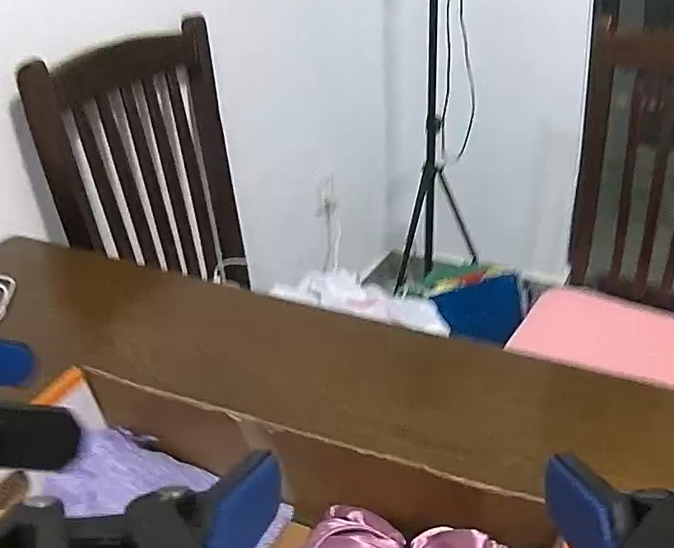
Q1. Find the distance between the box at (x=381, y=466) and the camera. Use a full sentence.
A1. In camera coordinates, the box at (x=381, y=466) has a depth of 0.305 meters.

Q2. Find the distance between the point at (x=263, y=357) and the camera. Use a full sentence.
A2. In camera coordinates, the point at (x=263, y=357) has a depth of 0.506 meters.

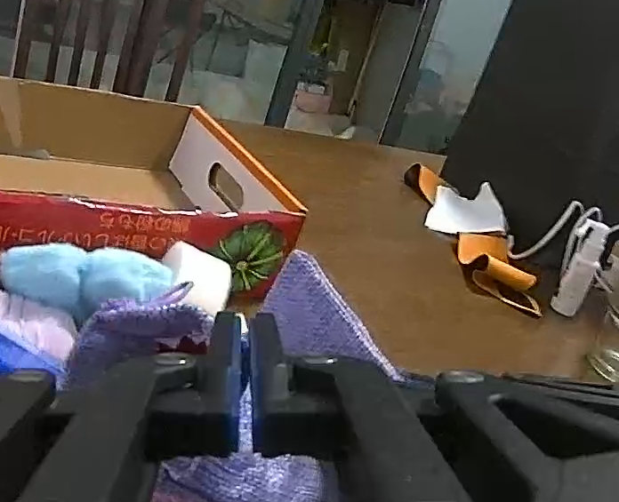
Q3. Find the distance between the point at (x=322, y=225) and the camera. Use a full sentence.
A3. In camera coordinates, the point at (x=322, y=225) has a depth of 0.644 meters.

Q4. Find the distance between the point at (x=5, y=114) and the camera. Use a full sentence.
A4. In camera coordinates, the point at (x=5, y=114) has a depth of 0.527 meters.

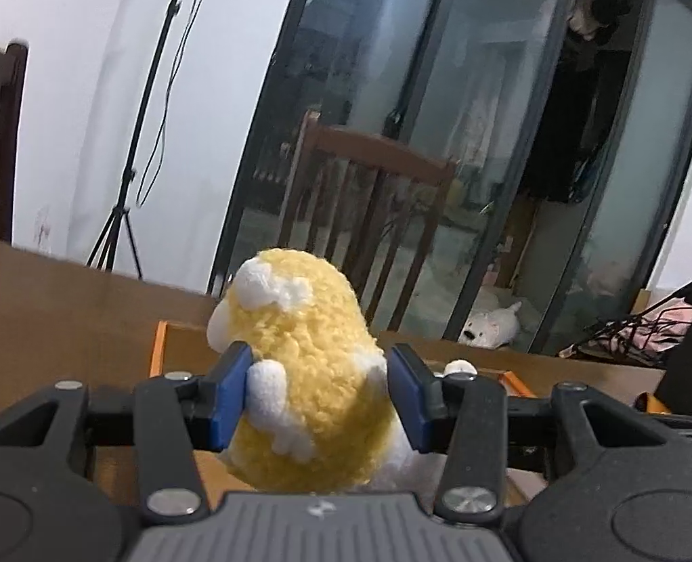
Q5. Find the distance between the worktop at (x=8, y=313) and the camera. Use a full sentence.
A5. In camera coordinates, the worktop at (x=8, y=313) has a depth of 0.398 meters.

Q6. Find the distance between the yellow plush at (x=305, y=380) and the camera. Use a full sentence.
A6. In camera coordinates, the yellow plush at (x=305, y=380) has a depth of 0.139 meters.

